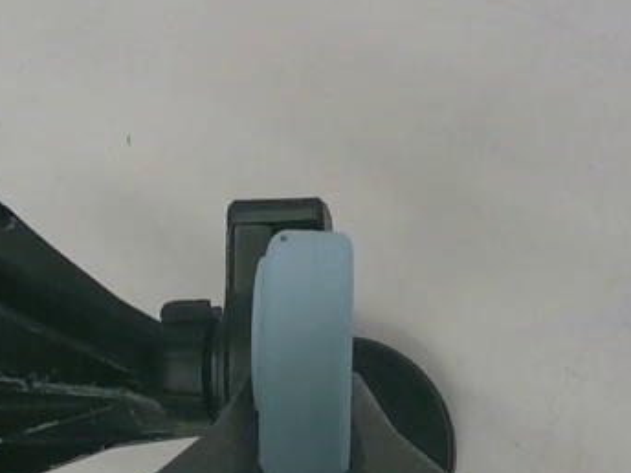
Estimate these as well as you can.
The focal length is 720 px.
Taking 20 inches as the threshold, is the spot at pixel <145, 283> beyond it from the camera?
no

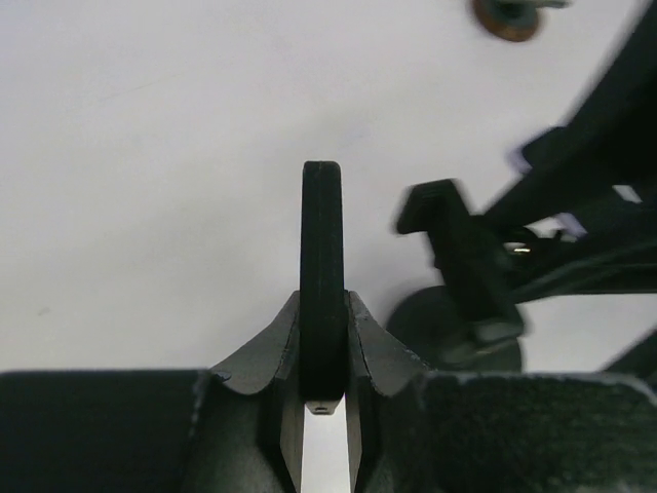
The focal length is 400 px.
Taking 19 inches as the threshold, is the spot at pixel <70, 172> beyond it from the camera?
no

